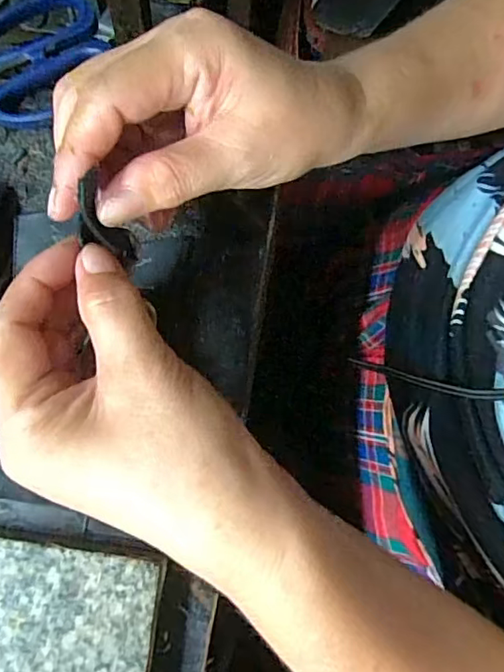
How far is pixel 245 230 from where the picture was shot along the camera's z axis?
25.5 cm

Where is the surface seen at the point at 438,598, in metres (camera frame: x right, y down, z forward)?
(0.074, 0.104, 0.237)

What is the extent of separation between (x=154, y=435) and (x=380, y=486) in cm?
22.9

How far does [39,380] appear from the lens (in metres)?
0.166

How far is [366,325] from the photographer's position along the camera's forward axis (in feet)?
1.162

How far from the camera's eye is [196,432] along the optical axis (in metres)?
0.162

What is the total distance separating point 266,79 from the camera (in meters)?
0.176

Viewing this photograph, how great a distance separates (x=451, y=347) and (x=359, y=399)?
87 mm

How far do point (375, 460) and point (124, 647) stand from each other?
0.191 metres

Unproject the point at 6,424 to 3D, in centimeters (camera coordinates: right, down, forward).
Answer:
(-7.5, 2.6, 15.8)

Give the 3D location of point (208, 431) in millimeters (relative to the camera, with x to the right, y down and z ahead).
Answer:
(-14, 28, 163)

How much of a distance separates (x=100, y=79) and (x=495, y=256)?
21.9 centimetres

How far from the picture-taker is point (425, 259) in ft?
1.018

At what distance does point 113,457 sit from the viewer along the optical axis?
157 millimetres

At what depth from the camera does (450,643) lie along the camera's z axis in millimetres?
216

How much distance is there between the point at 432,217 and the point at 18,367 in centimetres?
25.5

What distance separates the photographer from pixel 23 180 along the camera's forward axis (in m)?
0.258

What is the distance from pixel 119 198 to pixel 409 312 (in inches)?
7.69
